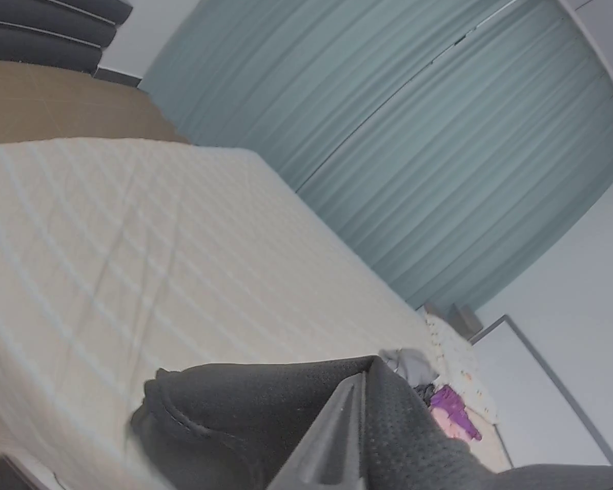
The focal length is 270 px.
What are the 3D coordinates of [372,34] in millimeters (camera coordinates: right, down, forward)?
(361, -1412, 1444)

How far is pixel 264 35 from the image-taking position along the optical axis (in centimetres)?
160.9

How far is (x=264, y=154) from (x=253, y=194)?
0.849 m

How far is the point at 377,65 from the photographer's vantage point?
1.502 m

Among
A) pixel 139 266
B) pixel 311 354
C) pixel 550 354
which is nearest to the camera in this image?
pixel 139 266

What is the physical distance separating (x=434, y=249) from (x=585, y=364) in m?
1.248

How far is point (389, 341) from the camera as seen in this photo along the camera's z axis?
1037 millimetres

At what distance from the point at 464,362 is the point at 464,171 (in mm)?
1262

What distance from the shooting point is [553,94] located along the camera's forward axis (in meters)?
1.213

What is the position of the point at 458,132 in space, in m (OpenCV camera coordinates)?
(0.993, -0.779, 1.503)

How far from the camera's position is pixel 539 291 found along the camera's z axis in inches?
54.37

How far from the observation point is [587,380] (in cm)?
72.1

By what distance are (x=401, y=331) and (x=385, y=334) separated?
0.193 meters

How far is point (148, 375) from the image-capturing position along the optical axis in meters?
0.375

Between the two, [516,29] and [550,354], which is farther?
[516,29]

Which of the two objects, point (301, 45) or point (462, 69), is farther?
point (301, 45)

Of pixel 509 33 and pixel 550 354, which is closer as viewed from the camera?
pixel 550 354

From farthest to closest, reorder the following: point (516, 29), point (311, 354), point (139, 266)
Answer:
point (516, 29), point (311, 354), point (139, 266)

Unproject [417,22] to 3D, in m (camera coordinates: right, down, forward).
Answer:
(0.649, -1.512, 1.341)

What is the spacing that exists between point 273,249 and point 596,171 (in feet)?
8.085

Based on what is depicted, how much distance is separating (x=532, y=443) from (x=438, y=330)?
836 mm

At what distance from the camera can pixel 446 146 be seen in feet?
5.090

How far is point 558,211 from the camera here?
4.748 ft
